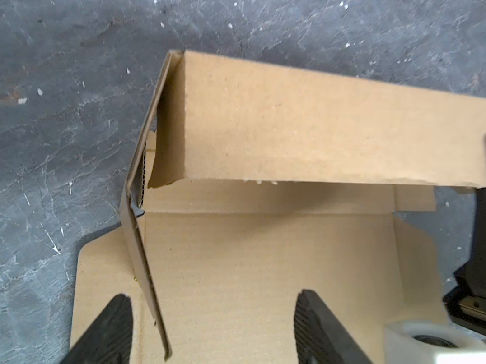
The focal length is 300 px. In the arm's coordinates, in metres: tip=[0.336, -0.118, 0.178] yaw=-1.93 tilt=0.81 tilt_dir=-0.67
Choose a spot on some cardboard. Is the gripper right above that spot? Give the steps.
Cardboard: at (235, 240)
Where the gripper would land: (153, 268)
Offset right in the image: about 0.070 m
Offset up in the image: about 0.020 m
Image right, in the arm's axes = (cos(yaw), sin(yaw)) = (cos(-1.93), sin(-1.93)) = (-0.352, -0.936)
Image up, in the arm's axes = (-sin(yaw), cos(yaw)) = (0.936, -0.352)
Move = offset right * image right + offset up * image up = 0.070 * (-0.352, -0.936) + 0.020 * (0.936, -0.352) = (-0.006, -0.073) m
Target = tip + move = (0.336, -0.118) + (-0.006, -0.073) = (0.330, -0.191) m
Distance to move = sqrt((-0.006)^2 + (-0.073)^2) = 0.073 m
Lined up (within 0.02 m)? 0.073 >= 0.02, so no
